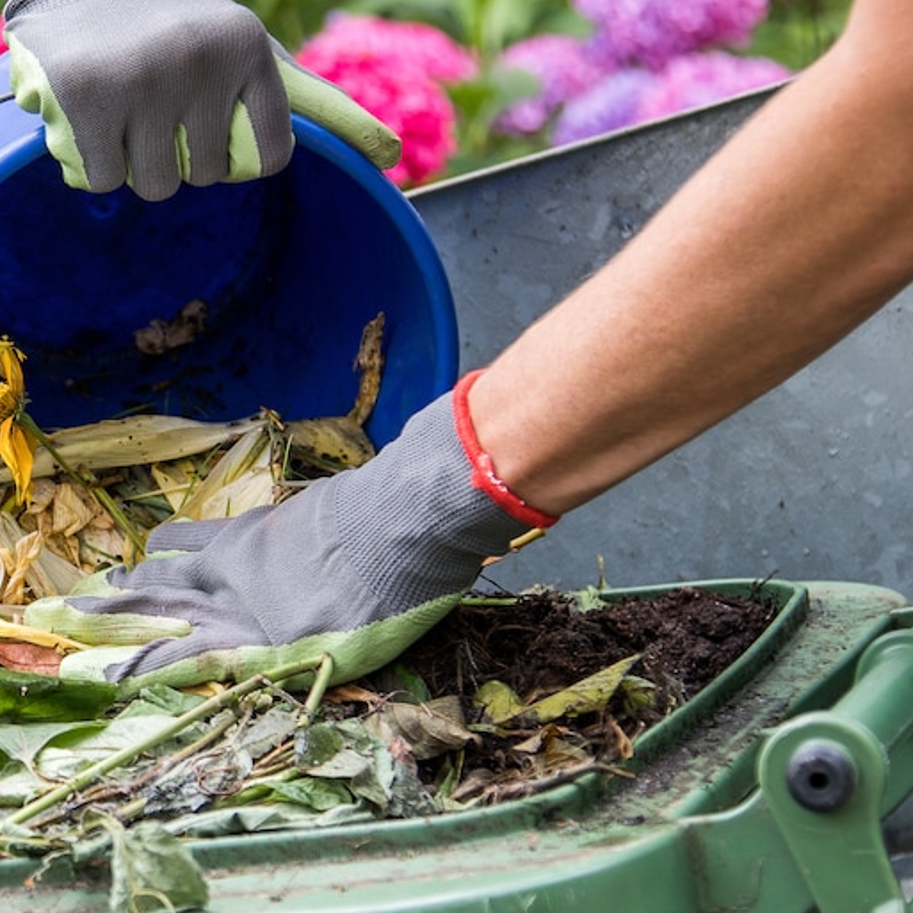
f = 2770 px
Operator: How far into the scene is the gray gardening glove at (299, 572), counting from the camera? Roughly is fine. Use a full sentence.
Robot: As far as I can tell, the gray gardening glove at (299, 572) is 118 centimeters from the camera.
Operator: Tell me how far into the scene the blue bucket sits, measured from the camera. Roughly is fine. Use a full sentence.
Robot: The z-distance from the camera to the blue bucket is 145 centimeters.
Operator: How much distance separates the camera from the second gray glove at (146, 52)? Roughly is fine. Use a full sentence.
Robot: The second gray glove at (146, 52) has a depth from the camera of 124 centimeters.
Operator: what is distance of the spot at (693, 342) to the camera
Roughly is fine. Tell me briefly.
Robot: The scene depth at the spot at (693, 342) is 103 centimeters.
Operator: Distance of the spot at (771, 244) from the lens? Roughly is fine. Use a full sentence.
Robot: The camera is separated from the spot at (771, 244) by 102 centimeters.
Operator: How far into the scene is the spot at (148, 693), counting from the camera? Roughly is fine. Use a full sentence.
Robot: In camera coordinates, the spot at (148, 693) has a depth of 114 centimeters.
